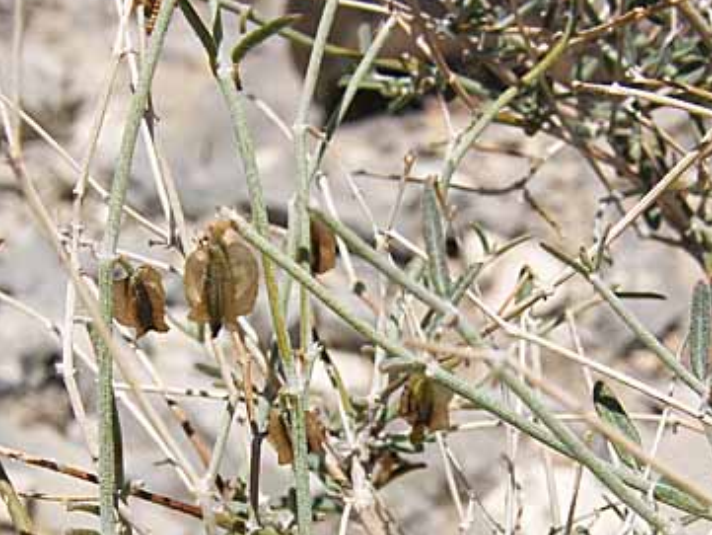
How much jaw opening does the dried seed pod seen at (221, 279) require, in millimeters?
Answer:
The span of the dried seed pod seen at (221, 279) from edge to edge is 10 mm.
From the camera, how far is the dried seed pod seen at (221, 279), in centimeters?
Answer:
The dried seed pod seen at (221, 279) is at a depth of 30.2 cm.
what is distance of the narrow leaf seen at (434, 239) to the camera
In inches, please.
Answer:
From where the picture was taken, the narrow leaf seen at (434, 239) is about 12.4 in away.
